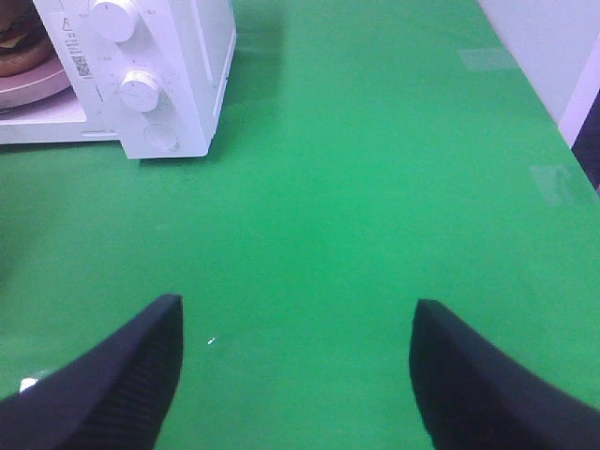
- required lateral move for the round button seen at column 113, row 18: Left
- planar fingertip move to the microwave seen at column 134, row 74: Left: 14.8 cm, then up: 3.1 cm
- TCP to the round button seen at column 113, row 18 along tool axis: 32.5 cm
- Wrist-cam up/down from the gripper's centerline toward the round button seen at column 113, row 18: Up
